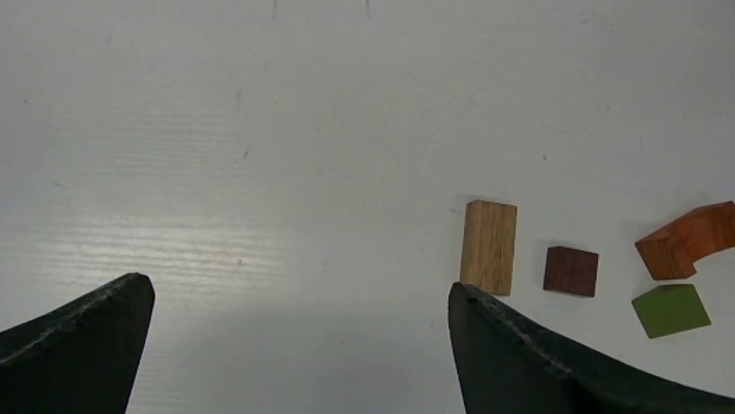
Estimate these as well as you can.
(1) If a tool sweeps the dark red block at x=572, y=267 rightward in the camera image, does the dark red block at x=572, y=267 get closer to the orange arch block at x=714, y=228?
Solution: yes
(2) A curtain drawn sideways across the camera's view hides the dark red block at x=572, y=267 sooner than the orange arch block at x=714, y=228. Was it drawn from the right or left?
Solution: left
